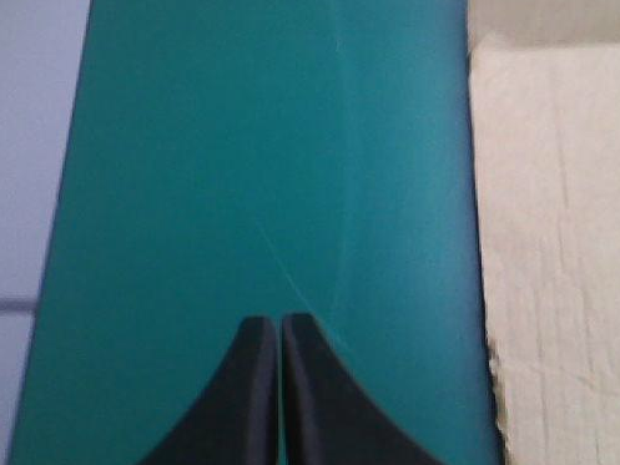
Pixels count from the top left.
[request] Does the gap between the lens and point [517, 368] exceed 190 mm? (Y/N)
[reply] Y
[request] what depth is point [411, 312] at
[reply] 325 mm or so.
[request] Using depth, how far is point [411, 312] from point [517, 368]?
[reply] It's about 55 mm.
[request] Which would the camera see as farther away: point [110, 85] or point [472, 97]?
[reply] Point [110, 85] is deeper.
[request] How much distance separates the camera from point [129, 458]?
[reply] Looks like 337 mm.
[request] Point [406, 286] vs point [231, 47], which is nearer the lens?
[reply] That's point [406, 286].
